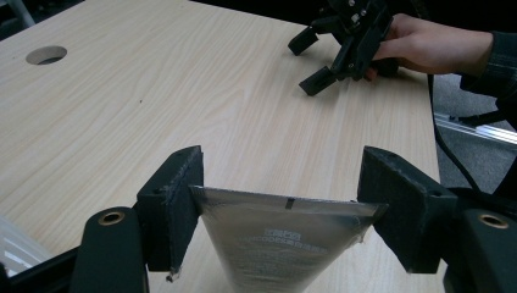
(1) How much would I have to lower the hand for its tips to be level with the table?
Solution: 12.5 cm.
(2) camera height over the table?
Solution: 21.6 cm.
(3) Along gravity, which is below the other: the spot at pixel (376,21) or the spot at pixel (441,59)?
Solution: The spot at pixel (441,59).
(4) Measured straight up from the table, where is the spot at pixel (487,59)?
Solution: 6.5 cm.
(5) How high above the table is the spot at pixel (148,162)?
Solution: 0.0 cm.
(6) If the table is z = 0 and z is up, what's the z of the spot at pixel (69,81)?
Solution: 0.0 cm.
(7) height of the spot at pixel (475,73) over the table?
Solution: 4.5 cm.
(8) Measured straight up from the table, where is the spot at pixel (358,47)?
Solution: 7.1 cm.
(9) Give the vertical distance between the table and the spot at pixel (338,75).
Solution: 3.9 cm.
